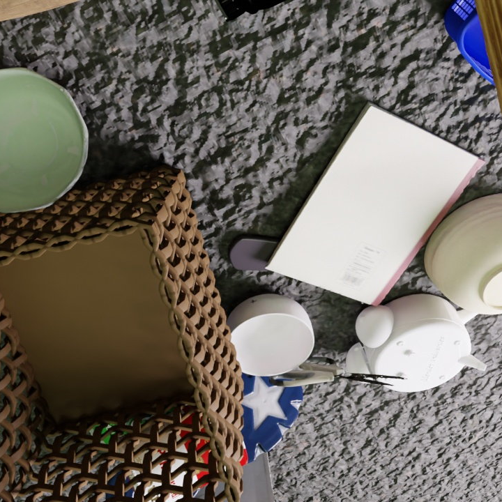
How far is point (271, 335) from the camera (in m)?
0.718
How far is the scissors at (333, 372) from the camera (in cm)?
74.8
